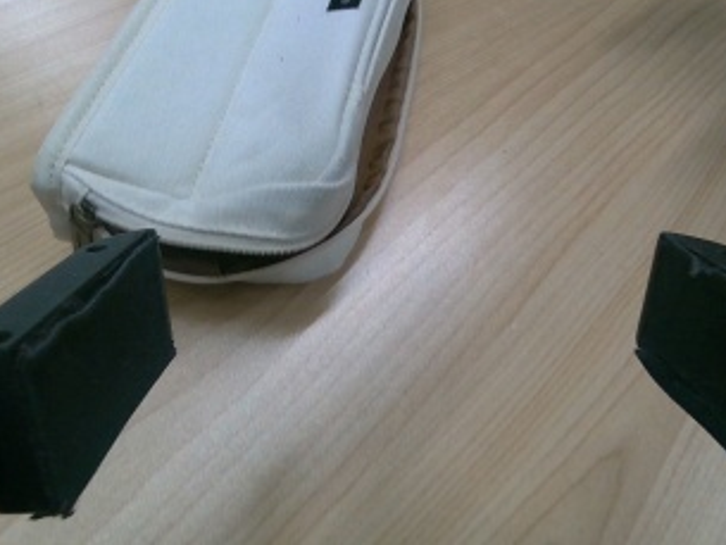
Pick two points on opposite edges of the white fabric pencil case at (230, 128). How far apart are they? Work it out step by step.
Real size ≈ 13.2 cm
Opposite edges: (55, 128), (403, 128)
Apparent size = 403 - 55 = 348 px
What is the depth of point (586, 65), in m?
0.270
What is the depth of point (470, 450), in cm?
16.3
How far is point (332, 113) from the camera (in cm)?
16.4
